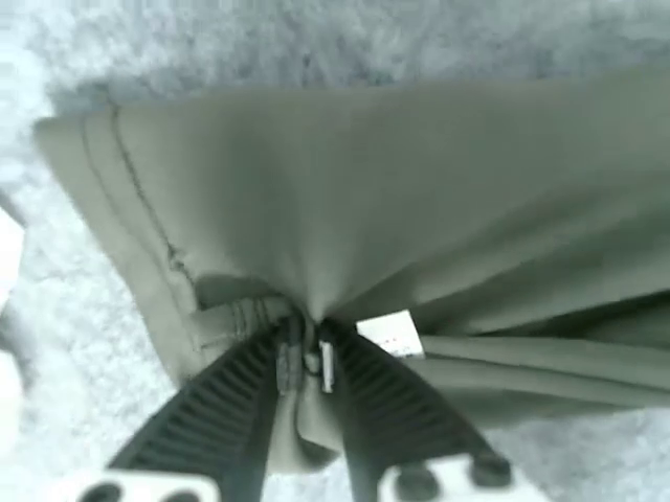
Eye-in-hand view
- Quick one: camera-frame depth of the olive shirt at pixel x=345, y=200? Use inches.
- About 4.8 inches
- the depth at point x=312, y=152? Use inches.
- About 4.5 inches
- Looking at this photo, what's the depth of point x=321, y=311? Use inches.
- About 5.3 inches
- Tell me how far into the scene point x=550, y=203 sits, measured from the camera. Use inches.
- About 5.0 inches
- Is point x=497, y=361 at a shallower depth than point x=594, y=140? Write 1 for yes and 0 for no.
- 0
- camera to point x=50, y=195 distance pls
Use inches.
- About 4.8 inches
